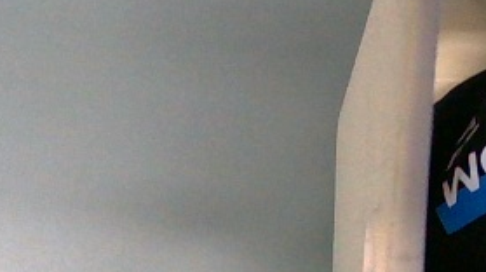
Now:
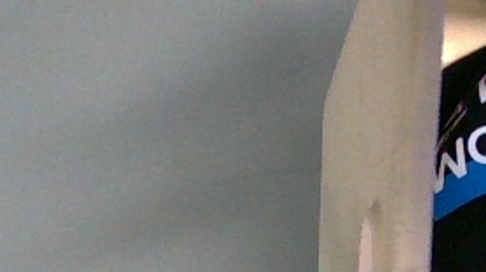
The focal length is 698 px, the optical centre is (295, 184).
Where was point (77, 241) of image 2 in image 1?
[43, 174]
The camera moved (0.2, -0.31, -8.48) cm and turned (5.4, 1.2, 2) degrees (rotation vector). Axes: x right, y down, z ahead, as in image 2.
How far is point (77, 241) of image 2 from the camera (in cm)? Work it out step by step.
In image 1: (43, 174)
Lens distortion: small
With the camera's turn undone = (43, 174) rotated by (-5.4, -1.2, -2) degrees = (26, 249)
Shift in x = 26 − 77 = -51 px
Pixels from centre = 26 − 295 = -269 px
Depth = (focal length × move right − pixels from centre × move ahead) / shift = (698 × 0.2 − (-269) × (-8.48)) / (-51) = (139.6 − 2281.12) / (-51) = -2141.52 / (-51) = 42.0 cm
